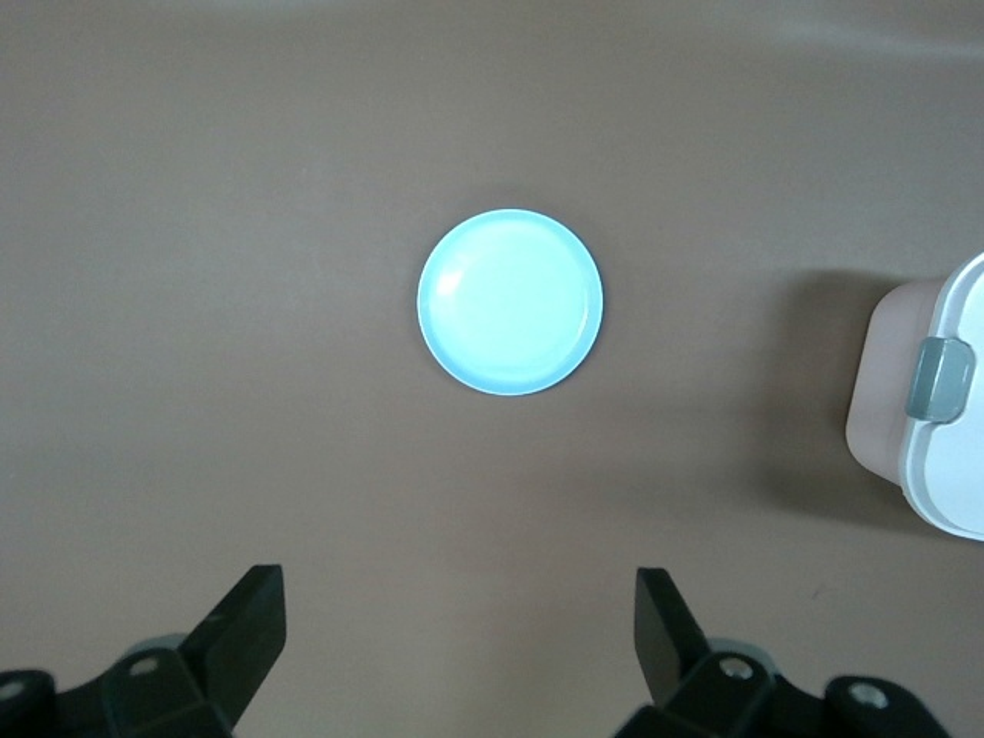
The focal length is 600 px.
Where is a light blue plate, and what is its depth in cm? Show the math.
Location: (511, 283)
Edge pixels: (510, 209), (510, 394)
Apparent size = 394 - 209 = 185 px
Actual size ≈ 18.5 cm
Distance from the camera = focal length * actual size / apparent size = 600 * 18.5 / 185 = 60.0 cm
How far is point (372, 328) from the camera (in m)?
0.623
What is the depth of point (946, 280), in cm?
49.7
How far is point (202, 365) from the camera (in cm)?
63.3
